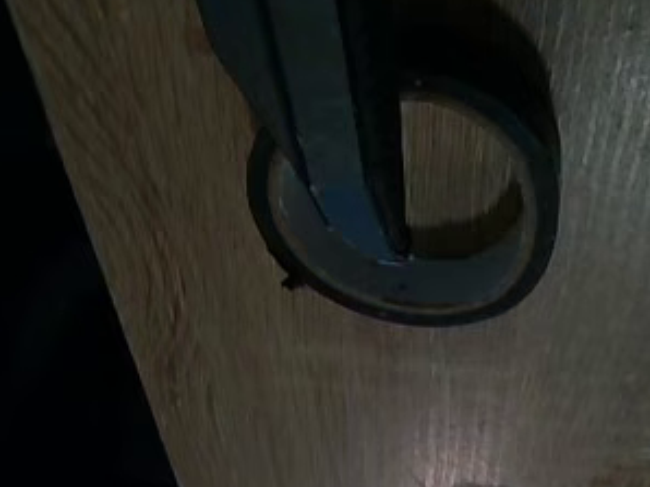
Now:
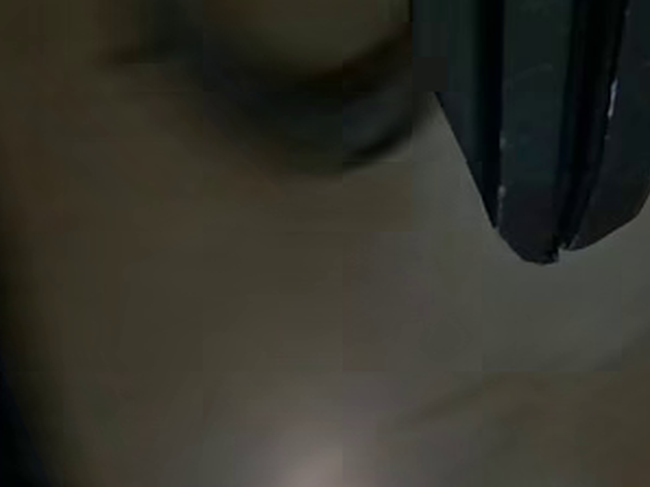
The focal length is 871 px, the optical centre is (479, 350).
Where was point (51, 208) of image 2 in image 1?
[151, 334]
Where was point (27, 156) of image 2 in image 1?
[126, 291]
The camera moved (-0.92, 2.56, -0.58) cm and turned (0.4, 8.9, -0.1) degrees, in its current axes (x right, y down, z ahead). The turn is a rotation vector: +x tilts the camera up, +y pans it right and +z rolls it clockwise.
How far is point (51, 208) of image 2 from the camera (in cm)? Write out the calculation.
Match in image 1: (151, 334)
Lens distortion: small
With the camera's turn undone = (151, 334) rotated by (-0.4, -8.9, 0.1) degrees = (-14, 338)
Disparity in y = 338 − 208 = 130 px
Pixels from centre = 338 − 350 = -12 px
Depth = (focal length × move down − pixels from centre × move ahead) / disparity = (871 × 2.56 − (-12) × (-0.58)) / 130 = (2229.76 − 6.96) / 130 = 2222.8 / 130 = 17.1 cm
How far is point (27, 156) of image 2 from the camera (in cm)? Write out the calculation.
Match in image 1: (126, 291)
Lens distortion: small
With the camera's turn undone = (126, 291) rotated by (-0.4, -8.9, 0.1) degrees = (-43, 292)
Disparity in y = 292 − 156 = 136 px
Pixels from centre = 292 − 350 = -58 px
Depth = (focal length × move down − pixels from centre × move ahead) / disparity = (871 × 2.56 − (-58) × (-0.58)) / 136 = (2229.76 − 33.64) / 136 = 2196.12 / 136 = 16.1 cm
